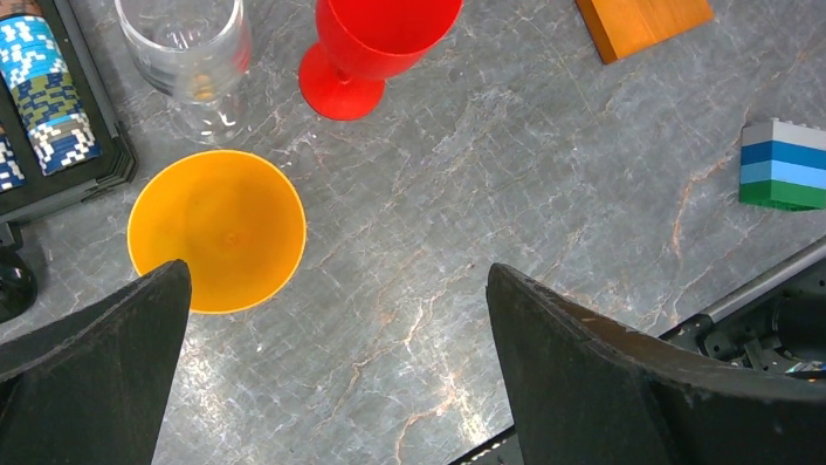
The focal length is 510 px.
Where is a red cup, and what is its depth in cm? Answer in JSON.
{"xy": [389, 4], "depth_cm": 33.7}
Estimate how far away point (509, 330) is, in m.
0.129
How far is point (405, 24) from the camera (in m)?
0.327
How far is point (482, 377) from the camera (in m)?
0.437
